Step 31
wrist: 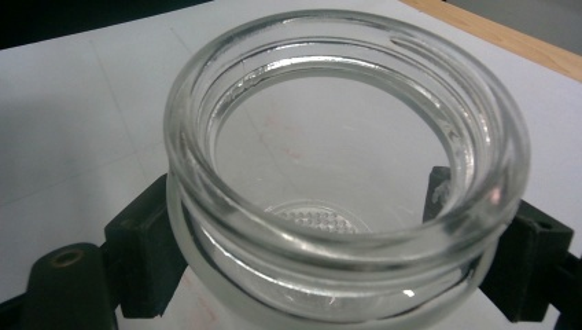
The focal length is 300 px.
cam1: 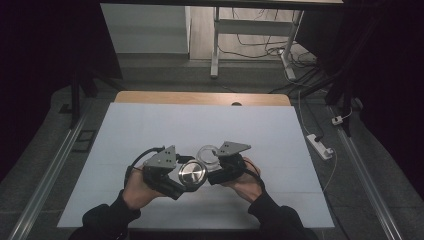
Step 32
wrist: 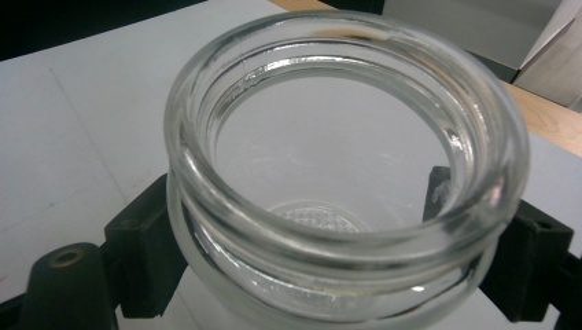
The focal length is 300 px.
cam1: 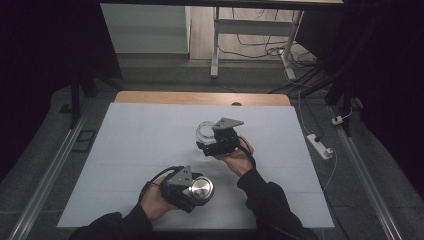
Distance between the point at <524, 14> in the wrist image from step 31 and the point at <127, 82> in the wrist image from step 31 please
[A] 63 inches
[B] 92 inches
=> [A]
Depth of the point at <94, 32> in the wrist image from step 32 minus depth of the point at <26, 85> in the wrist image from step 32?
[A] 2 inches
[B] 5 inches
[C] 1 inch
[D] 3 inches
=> [D]
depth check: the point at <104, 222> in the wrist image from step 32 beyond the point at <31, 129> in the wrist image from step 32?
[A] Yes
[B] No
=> [B]
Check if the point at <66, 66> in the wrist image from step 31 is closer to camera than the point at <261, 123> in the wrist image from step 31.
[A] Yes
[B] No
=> [B]
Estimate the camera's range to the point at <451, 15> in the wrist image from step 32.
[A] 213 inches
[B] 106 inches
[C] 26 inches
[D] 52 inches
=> [D]
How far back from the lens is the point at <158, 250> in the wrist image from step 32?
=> 3 inches.
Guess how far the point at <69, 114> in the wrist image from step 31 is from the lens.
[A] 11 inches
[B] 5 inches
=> [A]
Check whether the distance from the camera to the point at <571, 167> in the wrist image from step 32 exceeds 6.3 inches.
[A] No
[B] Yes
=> [B]
